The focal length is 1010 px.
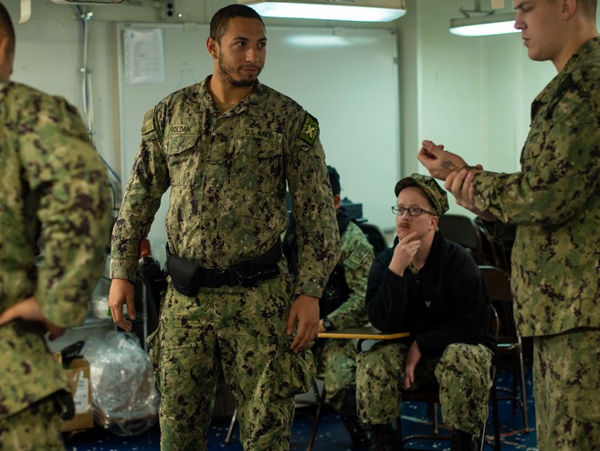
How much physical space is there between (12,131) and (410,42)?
5.61 meters

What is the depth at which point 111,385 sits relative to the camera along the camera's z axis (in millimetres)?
5429

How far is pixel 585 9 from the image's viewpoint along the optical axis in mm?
2645

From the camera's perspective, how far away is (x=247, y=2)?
210 inches

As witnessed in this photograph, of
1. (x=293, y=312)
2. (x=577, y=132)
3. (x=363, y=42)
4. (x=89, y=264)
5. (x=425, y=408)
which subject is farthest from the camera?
(x=363, y=42)

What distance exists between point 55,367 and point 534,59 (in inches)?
58.7

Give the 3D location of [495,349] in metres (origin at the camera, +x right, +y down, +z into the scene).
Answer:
(0.90, 0.57, 4.68)

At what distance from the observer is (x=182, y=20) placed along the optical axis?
6.47 m

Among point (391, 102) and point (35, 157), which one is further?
point (391, 102)

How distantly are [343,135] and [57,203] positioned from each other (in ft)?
17.2

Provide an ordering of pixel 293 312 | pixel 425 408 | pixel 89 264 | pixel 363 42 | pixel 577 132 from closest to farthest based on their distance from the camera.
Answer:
pixel 89 264 → pixel 577 132 → pixel 293 312 → pixel 425 408 → pixel 363 42

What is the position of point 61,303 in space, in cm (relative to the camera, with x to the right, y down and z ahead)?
(-49, 16, 205)

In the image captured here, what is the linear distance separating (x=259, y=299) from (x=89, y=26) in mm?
3429

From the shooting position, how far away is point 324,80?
23.2ft

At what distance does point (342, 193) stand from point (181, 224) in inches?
155

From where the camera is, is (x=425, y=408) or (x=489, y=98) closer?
(x=425, y=408)

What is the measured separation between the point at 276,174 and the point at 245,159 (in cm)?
13

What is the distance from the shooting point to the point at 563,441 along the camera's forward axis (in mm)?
2583

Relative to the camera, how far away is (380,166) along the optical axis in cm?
737

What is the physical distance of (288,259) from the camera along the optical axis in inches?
207

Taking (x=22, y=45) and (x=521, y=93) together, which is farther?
(x=521, y=93)

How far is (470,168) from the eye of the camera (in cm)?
273

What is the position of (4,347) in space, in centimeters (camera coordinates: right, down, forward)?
(-62, 25, 208)
